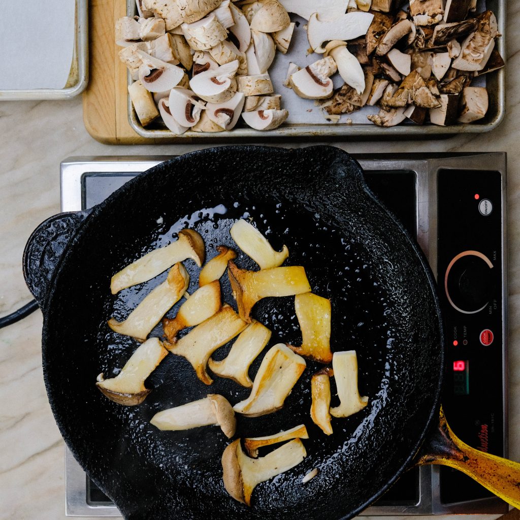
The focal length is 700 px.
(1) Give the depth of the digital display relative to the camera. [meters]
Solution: 0.578 metres
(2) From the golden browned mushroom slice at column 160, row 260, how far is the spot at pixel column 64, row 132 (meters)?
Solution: 0.171 metres
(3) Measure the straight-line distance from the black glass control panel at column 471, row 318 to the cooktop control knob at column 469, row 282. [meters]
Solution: 0.031 metres
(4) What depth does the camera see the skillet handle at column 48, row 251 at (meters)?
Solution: 0.534 metres
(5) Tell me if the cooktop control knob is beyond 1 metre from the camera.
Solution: no
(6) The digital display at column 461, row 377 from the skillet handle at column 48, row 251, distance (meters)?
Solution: 0.344 metres
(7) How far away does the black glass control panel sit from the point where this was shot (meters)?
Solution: 0.574 metres
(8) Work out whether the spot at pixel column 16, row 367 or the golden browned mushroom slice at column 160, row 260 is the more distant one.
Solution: the spot at pixel column 16, row 367
